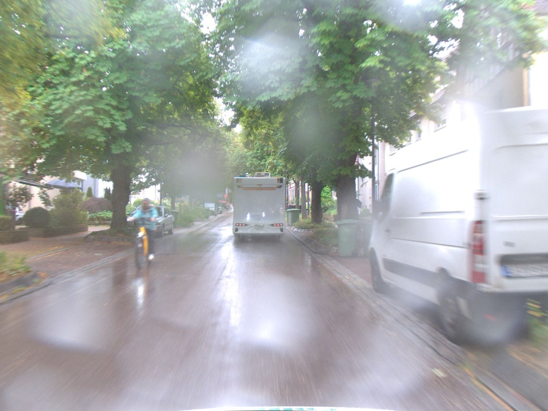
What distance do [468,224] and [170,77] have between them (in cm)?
1808

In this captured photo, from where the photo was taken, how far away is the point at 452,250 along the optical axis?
6348 mm

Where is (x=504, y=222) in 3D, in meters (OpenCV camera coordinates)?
(2.33, 0.16, 5.64)

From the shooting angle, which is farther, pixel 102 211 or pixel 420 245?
pixel 102 211

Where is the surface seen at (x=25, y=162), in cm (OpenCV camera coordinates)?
(-794, -132, 1753)

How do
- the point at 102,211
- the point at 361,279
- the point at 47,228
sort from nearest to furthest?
1. the point at 361,279
2. the point at 47,228
3. the point at 102,211

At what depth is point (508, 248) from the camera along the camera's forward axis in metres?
5.62

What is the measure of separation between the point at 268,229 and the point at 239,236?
124 cm

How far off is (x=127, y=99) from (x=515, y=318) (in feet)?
66.0

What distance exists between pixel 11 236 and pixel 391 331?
53.5 feet

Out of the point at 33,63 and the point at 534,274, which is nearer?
the point at 534,274

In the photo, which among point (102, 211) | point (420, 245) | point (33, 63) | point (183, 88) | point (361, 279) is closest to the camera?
point (420, 245)

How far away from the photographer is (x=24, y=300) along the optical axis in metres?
9.03

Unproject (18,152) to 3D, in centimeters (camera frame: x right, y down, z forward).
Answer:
(-810, -161, 1743)

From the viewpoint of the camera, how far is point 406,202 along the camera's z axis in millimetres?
8219

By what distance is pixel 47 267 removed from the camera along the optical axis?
1320cm

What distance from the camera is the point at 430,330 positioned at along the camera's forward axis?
7.08 meters

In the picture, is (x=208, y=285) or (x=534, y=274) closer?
(x=534, y=274)

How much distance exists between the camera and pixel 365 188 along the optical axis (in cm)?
4858

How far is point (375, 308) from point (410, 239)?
1130mm

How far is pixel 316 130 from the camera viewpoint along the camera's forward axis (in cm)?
2086

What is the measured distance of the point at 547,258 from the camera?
5.54 meters

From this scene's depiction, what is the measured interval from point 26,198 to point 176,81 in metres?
10.1
